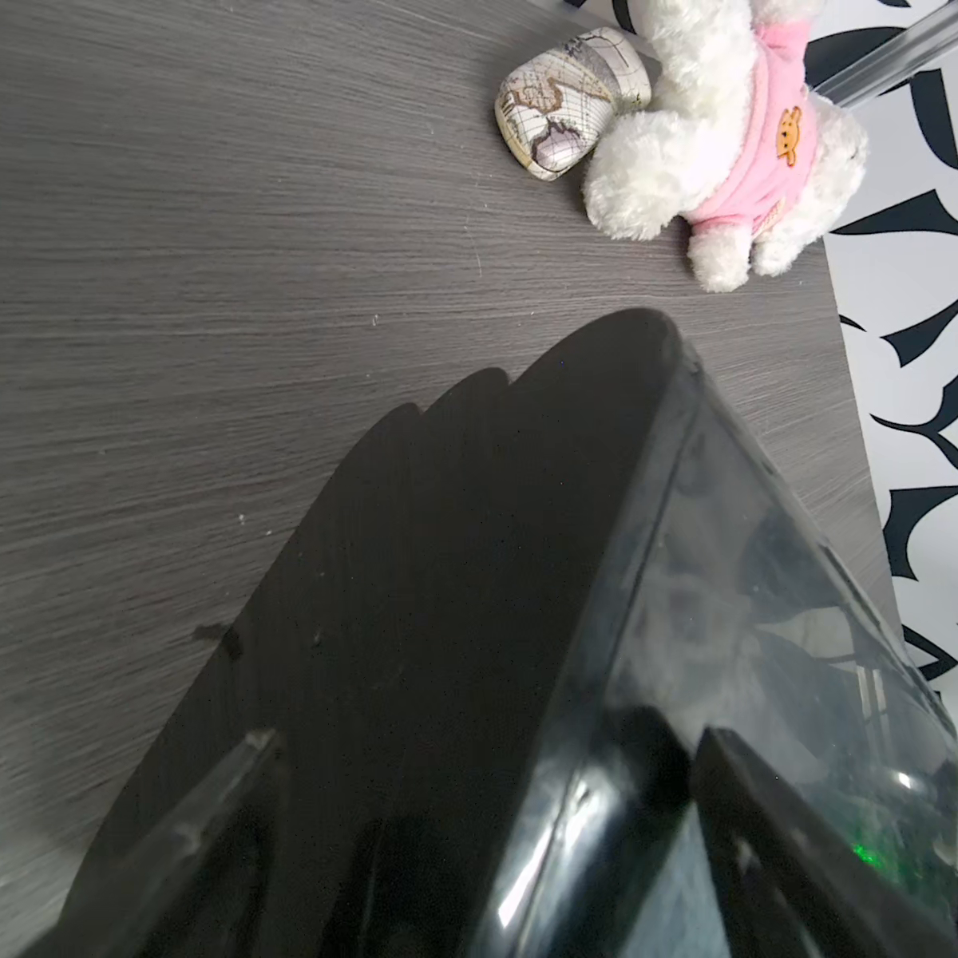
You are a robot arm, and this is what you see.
Question: Figure out whether the white plush toy lies left or right of the hand.
Answer: Right

Question: how much further forward from the jaw tips to the white plush toy
Answer: About 389 mm

Question: What's the vertical misalignment between the gripper heading and the white plush toy, seen in the wrist cam?
Answer: Up 99 mm

